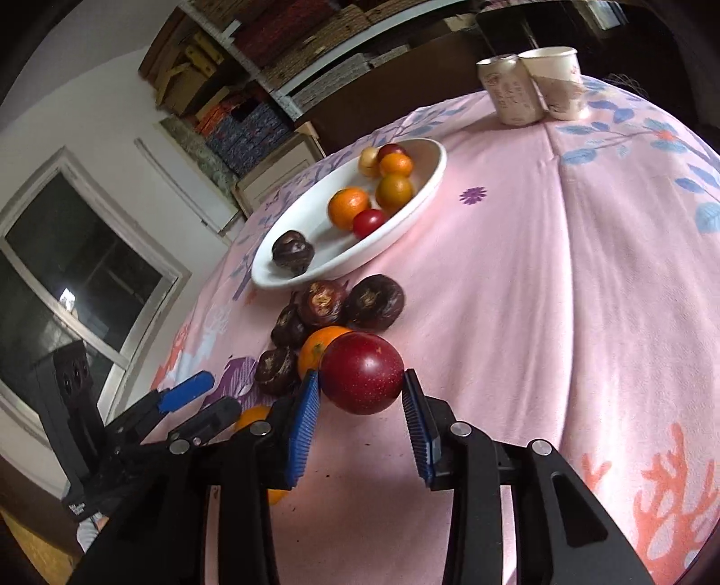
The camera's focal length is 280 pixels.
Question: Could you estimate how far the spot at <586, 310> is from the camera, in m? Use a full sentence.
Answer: The z-distance from the camera to the spot at <586, 310> is 0.106 m.

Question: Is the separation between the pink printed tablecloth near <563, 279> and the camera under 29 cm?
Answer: yes

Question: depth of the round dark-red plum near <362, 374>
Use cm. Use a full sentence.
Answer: The round dark-red plum near <362, 374> has a depth from the camera of 11.2 cm.

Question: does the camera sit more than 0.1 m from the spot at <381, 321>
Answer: yes

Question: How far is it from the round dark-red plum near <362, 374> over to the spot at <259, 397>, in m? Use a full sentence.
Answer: The Euclidean distance from the round dark-red plum near <362, 374> to the spot at <259, 397> measures 0.152 m.

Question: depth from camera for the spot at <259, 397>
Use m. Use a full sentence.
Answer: The spot at <259, 397> appears at a camera distance of 0.223 m.

